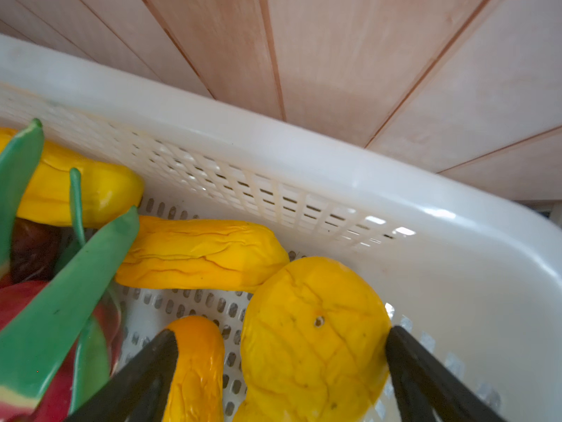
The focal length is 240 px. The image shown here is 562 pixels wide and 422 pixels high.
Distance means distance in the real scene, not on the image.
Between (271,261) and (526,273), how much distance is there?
105 millimetres

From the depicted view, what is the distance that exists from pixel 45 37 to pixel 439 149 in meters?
0.310

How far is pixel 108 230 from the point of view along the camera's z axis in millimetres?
123

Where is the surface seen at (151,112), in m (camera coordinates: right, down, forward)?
(-0.044, -0.032, 0.080)

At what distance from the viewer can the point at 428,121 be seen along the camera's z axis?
13.0cm

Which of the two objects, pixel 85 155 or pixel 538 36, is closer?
pixel 538 36

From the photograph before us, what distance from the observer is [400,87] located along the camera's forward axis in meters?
0.113

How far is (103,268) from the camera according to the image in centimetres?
11.7

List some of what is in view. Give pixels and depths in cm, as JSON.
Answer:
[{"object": "basket", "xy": [287, 153], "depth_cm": 7.7}, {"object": "round yellow fruit", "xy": [314, 339], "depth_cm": 8.9}]

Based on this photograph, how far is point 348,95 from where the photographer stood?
132mm

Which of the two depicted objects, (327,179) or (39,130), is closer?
(327,179)

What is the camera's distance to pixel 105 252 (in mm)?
119

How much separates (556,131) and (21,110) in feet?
0.827

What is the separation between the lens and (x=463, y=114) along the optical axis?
11.8cm

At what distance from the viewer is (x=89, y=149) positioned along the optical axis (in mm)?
137

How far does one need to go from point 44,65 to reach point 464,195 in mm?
145

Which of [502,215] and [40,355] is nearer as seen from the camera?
[502,215]

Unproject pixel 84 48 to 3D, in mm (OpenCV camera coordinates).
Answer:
(-156, -121, 183)
